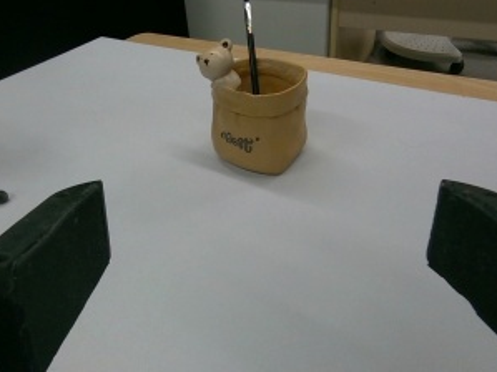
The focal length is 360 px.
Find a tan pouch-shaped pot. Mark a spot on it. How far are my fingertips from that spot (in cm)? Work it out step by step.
Where the fingertips would meet: pixel (263, 193), depth: about 11.2 cm
Tan pouch-shaped pot: pixel (258, 127), depth: about 28.0 cm
Forward = object depth - fingertip depth = 28.0 - 11.2 = 16.8 cm
Right of the fingertips: about 0.9 cm
Down from the fingertips: about -4.2 cm
Total distance = sqrt(forward^2 + right^2 + down^2) = sqrt(16.8^2 + 0.9^2 + (-4.2)^2) = 17.3 cm
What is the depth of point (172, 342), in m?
0.204
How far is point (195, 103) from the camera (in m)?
0.430
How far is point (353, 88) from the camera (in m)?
0.418
